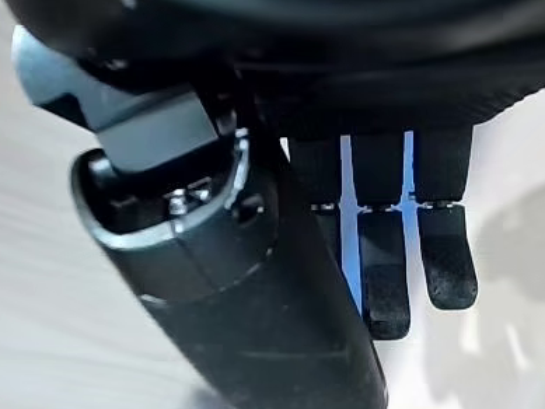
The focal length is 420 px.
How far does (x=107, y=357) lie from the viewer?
0.406 m

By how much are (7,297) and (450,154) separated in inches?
15.35

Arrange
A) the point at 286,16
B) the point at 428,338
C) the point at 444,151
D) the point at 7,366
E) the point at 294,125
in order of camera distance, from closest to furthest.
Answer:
1. the point at 286,16
2. the point at 294,125
3. the point at 444,151
4. the point at 428,338
5. the point at 7,366

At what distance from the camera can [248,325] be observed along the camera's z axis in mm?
70

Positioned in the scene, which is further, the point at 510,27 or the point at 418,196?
the point at 418,196

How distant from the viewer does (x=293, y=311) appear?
0.072m

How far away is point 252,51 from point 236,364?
52 mm

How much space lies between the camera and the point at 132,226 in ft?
0.207

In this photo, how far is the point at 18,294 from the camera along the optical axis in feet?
1.266

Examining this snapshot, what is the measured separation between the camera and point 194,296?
0.066 m

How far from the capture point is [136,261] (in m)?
0.063

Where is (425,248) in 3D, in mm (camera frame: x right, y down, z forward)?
(52, 15, 137)

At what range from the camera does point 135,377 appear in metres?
0.413

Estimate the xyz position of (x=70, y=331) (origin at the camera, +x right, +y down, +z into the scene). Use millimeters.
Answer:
(-180, 115, 397)

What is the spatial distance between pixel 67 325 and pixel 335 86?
0.403 meters

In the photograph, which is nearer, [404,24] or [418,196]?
[404,24]

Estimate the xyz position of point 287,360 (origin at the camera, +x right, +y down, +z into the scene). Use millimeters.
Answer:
(3, 29, 76)

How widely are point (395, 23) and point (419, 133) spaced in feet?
0.267

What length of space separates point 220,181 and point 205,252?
0.035 feet

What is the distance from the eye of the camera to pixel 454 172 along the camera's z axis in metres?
0.133

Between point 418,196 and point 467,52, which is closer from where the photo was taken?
point 467,52

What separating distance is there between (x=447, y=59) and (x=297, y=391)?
64mm

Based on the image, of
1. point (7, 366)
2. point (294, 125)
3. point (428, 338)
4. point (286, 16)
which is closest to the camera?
point (286, 16)
